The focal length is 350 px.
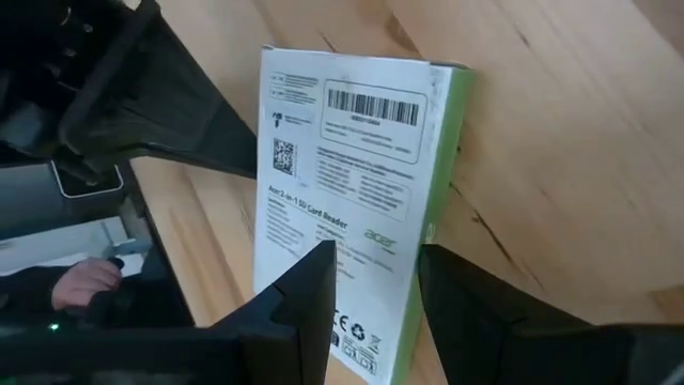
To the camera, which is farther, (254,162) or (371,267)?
(254,162)

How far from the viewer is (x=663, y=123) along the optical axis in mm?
75

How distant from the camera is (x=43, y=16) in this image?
105 millimetres

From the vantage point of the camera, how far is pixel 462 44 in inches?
3.98

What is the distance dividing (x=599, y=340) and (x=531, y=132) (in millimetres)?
67

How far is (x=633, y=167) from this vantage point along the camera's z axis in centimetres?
8.0

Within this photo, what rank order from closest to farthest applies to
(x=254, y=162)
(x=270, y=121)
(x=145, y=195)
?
(x=270, y=121)
(x=254, y=162)
(x=145, y=195)

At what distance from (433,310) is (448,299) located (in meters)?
0.01

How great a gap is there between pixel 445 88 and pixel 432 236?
45 millimetres

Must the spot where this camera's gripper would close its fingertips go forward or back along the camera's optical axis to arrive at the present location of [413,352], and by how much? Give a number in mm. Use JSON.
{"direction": "forward", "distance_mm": 20}

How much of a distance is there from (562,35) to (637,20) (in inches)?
0.56

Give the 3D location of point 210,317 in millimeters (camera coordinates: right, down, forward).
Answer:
(-103, 93, 257)

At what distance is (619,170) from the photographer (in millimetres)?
82

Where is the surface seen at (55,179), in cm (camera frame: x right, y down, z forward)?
(-23.6, -1.1, 27.5)

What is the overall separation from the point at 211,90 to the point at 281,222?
0.205 feet

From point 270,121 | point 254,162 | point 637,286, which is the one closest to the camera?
point 637,286

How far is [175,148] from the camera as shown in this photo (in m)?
0.14

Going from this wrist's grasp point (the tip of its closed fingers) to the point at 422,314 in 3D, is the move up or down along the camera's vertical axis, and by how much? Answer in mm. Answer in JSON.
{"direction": "down", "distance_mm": 26}

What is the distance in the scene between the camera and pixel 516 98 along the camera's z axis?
0.308 ft

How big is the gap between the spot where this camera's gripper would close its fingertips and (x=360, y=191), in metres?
0.02

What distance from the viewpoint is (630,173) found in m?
0.08

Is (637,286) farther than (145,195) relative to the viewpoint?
No

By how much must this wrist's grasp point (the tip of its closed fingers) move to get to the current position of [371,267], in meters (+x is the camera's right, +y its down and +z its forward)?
(-0.003, 0.007, 0.007)

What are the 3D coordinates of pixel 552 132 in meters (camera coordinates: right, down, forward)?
(0.053, -0.016, 0.089)

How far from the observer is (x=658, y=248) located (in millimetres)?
79

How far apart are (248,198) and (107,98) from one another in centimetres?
8.7

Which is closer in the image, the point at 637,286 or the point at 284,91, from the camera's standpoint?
the point at 637,286
